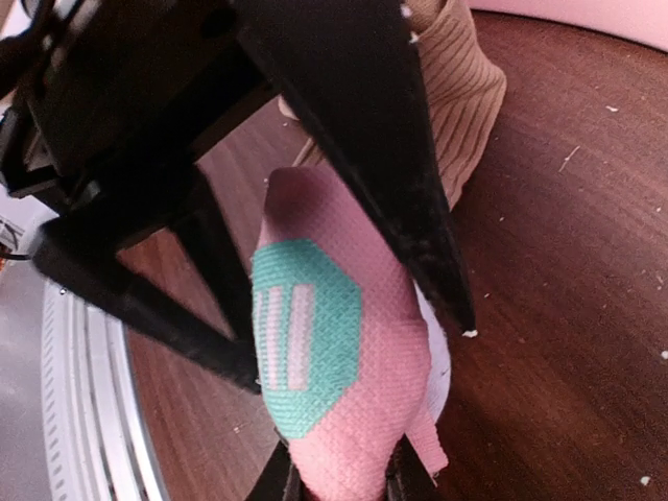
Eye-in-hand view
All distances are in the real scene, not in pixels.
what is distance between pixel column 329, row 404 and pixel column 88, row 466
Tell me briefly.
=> About 19.8 cm.
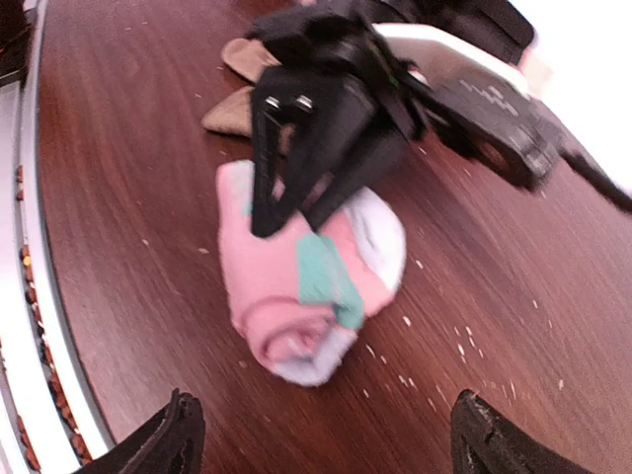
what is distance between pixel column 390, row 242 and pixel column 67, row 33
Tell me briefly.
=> About 41.0 cm.
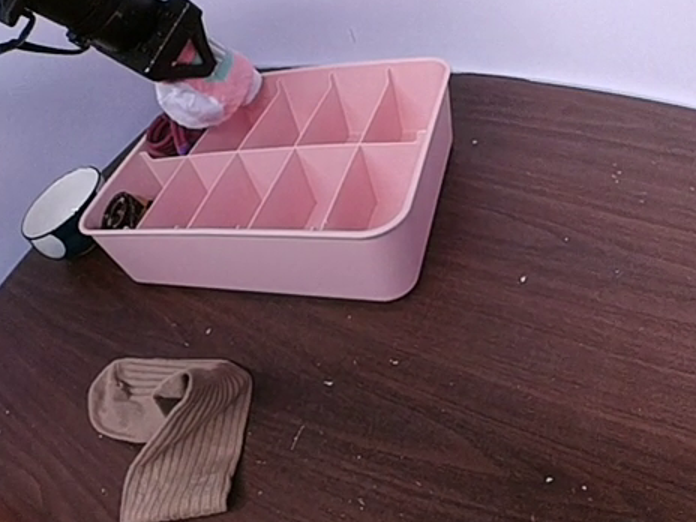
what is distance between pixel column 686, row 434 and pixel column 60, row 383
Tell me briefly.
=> About 50.2 cm.
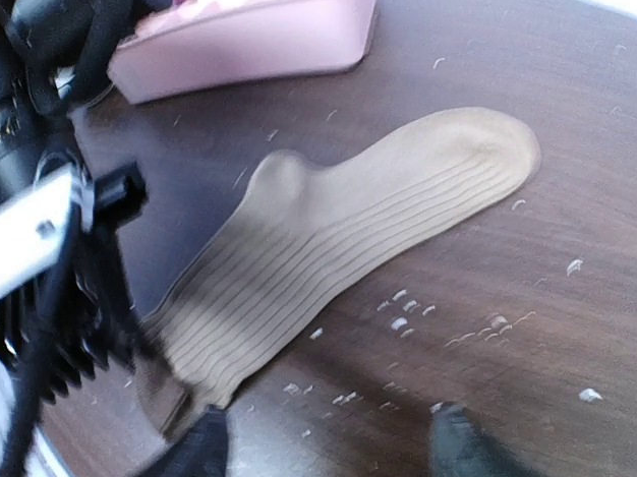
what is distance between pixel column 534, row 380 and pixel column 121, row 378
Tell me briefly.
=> About 22.8 cm.
